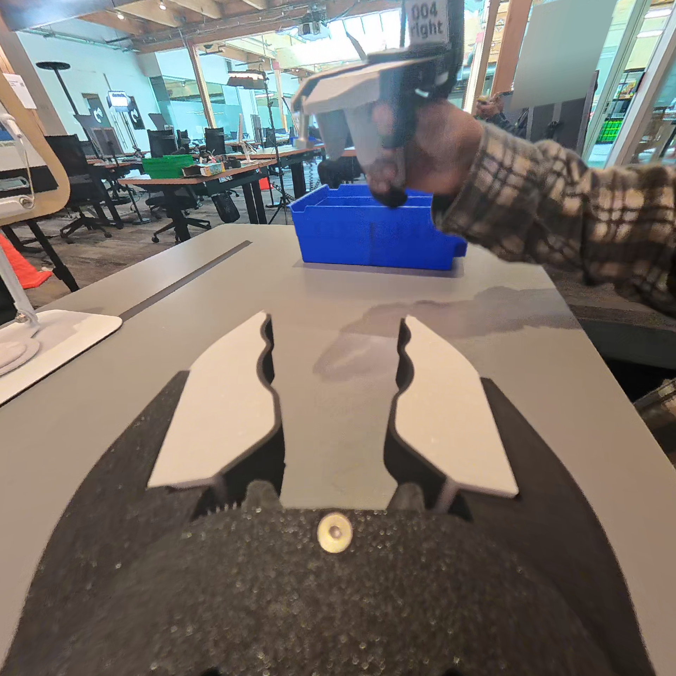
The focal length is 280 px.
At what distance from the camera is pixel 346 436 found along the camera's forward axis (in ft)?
0.76

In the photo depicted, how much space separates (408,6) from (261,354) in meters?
0.33

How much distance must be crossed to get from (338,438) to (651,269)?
0.34 m

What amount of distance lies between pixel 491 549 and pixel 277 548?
3.6 cm

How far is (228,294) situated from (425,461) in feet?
1.46

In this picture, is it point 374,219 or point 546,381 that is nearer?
point 546,381

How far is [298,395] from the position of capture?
27.0 centimetres

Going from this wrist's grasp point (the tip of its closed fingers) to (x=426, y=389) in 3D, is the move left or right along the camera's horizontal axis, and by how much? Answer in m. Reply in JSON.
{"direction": "right", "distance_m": 0.027}

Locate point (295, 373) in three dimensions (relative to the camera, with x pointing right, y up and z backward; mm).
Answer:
(-44, -37, -295)

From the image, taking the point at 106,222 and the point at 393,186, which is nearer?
the point at 393,186

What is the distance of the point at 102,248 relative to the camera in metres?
3.15

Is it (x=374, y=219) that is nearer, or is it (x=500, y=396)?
(x=500, y=396)

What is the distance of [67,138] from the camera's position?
3039 millimetres

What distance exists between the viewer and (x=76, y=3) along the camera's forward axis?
389.0 centimetres

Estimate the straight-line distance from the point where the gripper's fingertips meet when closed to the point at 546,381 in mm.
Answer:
237

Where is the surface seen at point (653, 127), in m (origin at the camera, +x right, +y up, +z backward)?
(3.090, 2.061, -2.774)

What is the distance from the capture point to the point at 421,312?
1.233 feet

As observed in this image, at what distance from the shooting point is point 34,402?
0.28m

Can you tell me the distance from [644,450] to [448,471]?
251 millimetres

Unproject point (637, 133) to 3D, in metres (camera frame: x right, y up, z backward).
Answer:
(2.995, 2.041, -2.837)

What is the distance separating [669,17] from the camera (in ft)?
8.12

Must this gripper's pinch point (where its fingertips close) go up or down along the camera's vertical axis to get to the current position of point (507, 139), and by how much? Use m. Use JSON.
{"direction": "up", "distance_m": 0.172}

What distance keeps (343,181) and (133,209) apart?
4311 mm

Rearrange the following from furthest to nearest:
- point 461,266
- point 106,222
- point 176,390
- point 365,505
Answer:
point 106,222 → point 461,266 → point 365,505 → point 176,390

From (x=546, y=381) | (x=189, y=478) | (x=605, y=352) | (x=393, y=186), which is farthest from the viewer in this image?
(x=605, y=352)

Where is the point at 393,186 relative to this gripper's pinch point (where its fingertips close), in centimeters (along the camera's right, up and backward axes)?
(5.7, 14.5, -14.7)

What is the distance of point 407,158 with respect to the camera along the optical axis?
0.27 m
